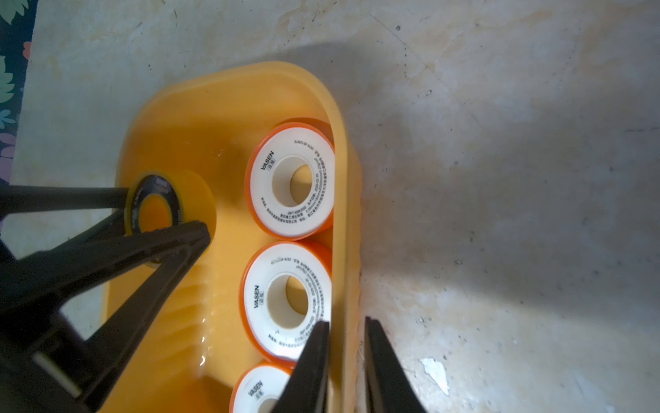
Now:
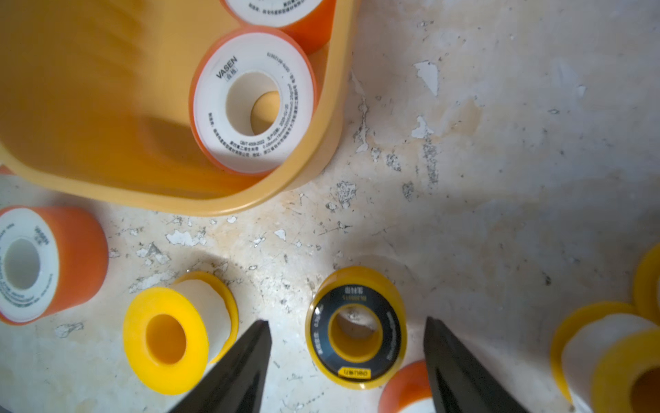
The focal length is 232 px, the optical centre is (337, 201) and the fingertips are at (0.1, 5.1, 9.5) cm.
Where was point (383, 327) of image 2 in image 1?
out of view
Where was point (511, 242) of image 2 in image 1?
out of view
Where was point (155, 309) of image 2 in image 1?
out of view
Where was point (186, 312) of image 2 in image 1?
out of view
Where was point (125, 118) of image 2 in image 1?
[186, 390]
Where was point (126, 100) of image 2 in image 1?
[187, 372]
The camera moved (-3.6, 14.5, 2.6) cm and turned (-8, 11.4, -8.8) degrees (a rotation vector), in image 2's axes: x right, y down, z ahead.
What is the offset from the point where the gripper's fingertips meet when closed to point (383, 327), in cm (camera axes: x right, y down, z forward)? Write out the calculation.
In image 1: out of view, so can't triangulate
Depth by eye ≈ 12.0 cm
Right of the camera ≈ 2.4 cm
Down from the camera ≈ 6.1 cm
From the fingertips = (right, down, depth) - fingertips = (2.4, 6.1, 12.0) - (0.1, 5.1, 9.5) = (2.3, 1.0, 2.5) cm
Would closing now pinch that exact spot? no
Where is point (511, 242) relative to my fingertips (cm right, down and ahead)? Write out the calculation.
In image 1: out of view, so can't triangulate
Depth by eye ≈ 12.4 cm
Right of the camera ≈ 9.3 cm
Down from the camera ≈ 2.0 cm
From the fingertips = (right, down, depth) - fingertips = (9.3, 2.0, 12.4) - (0.1, 5.1, 9.5) = (9.2, -3.1, 2.9) cm
Would closing now pinch that exact spot? no
